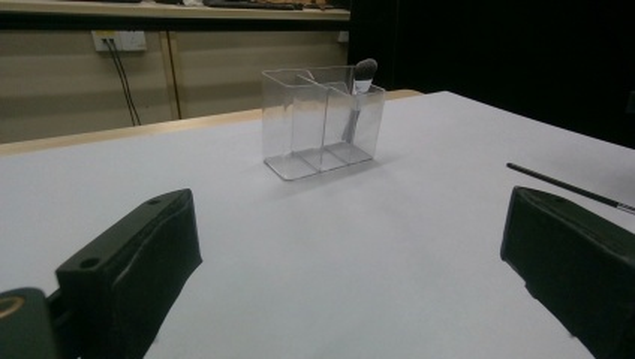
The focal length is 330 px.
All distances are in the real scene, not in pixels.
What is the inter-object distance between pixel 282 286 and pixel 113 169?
233 mm

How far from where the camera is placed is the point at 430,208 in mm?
316

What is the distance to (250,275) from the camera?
0.227m

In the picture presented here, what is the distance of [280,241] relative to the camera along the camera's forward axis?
260 millimetres

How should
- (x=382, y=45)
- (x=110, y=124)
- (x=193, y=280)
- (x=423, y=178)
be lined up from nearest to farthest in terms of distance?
(x=193, y=280) < (x=423, y=178) < (x=110, y=124) < (x=382, y=45)

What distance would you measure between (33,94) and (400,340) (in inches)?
56.69

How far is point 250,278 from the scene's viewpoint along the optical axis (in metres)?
0.224

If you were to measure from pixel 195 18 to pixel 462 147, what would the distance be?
0.933m

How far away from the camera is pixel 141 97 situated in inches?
52.76

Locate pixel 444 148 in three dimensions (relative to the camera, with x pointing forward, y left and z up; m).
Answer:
(0.445, -0.172, 0.043)

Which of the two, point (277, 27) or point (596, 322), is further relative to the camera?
point (277, 27)

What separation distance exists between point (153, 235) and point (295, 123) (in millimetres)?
249

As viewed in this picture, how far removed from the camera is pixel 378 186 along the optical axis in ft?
1.136

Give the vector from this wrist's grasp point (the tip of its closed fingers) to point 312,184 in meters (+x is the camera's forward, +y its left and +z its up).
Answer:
(0.225, 0.016, 0.002)

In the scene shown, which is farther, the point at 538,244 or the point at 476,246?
the point at 476,246

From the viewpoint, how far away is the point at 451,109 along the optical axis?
0.601 m

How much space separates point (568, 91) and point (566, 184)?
2.353ft

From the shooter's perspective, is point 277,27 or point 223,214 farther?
point 277,27

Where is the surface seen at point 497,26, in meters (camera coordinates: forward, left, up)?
(1.034, -0.576, 0.493)

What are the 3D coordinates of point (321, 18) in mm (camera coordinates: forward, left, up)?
(1289, -11, 642)

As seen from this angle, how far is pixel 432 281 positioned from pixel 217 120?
1.387 feet

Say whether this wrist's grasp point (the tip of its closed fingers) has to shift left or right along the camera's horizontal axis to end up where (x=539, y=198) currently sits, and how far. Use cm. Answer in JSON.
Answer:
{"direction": "right", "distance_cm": 4.5}

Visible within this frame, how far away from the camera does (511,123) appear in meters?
0.557

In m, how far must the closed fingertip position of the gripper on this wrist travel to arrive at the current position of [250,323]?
0.124

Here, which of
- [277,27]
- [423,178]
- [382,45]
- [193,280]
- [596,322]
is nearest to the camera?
[596,322]

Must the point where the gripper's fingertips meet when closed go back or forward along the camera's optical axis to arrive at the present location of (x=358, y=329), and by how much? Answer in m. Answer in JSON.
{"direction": "forward", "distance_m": 0.083}

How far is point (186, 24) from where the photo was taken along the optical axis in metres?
1.007
